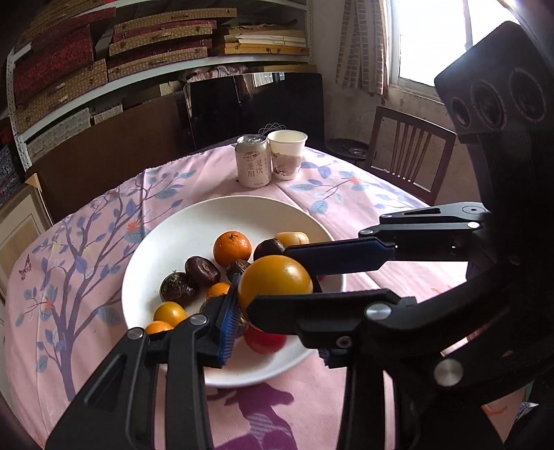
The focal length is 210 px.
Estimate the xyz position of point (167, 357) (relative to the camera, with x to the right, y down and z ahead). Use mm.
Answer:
(-39, 48, 60)

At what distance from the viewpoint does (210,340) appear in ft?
0.232

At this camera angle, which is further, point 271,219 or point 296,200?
point 296,200

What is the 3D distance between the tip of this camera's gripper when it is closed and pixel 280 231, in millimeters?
170

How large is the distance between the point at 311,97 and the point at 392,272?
1.388m

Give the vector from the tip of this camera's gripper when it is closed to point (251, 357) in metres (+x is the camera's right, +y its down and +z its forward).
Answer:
(-0.021, 0.085, 0.040)

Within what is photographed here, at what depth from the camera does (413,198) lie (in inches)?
13.58

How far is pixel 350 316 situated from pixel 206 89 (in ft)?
3.658

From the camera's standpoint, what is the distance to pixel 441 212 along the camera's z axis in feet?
0.313

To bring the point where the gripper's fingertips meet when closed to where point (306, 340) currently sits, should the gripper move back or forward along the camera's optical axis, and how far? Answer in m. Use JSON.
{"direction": "back", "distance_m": 0.070}

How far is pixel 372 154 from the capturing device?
0.793m

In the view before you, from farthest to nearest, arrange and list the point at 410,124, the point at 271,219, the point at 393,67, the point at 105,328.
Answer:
1. the point at 393,67
2. the point at 410,124
3. the point at 271,219
4. the point at 105,328

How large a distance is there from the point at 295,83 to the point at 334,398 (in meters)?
1.467

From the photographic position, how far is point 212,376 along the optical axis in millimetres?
141

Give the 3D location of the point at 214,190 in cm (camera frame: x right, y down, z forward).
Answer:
(-11.4, -7.1, 39.5)

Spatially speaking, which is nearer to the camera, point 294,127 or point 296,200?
point 296,200

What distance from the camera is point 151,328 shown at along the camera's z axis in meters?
0.135

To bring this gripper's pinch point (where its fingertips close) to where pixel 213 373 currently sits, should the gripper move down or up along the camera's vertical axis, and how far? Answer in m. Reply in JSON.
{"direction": "down", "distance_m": 0.091}

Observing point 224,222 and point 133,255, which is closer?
point 133,255

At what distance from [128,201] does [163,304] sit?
0.301m

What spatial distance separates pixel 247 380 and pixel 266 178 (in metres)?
0.335

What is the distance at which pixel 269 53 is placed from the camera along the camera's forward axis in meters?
0.984

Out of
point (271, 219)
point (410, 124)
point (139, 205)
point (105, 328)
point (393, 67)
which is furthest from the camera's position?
point (393, 67)

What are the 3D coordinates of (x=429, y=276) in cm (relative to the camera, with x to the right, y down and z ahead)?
(21.4, 6.8, 23.1)

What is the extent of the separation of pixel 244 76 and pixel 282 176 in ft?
2.945

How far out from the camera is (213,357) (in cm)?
6.3

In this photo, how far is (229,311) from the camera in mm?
85
